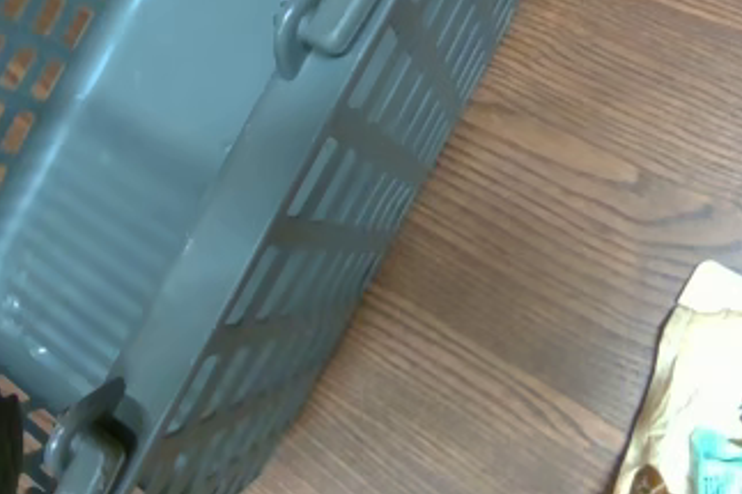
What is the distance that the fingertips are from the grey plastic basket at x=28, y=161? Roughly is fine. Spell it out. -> four hundred twenty-four millimetres
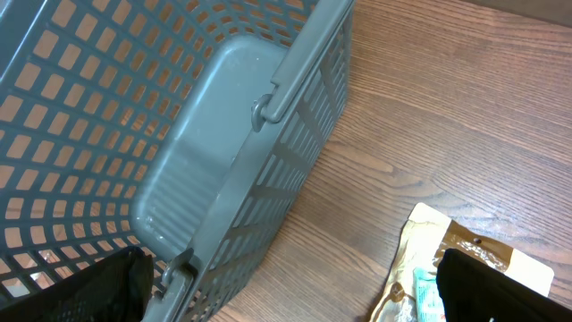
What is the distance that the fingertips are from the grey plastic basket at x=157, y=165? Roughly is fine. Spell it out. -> four hundred twenty-six millimetres
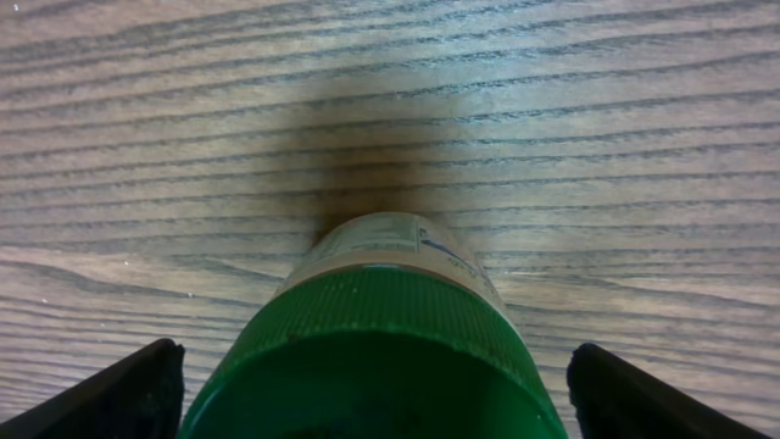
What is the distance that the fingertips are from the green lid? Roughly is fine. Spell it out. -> forty-four millimetres
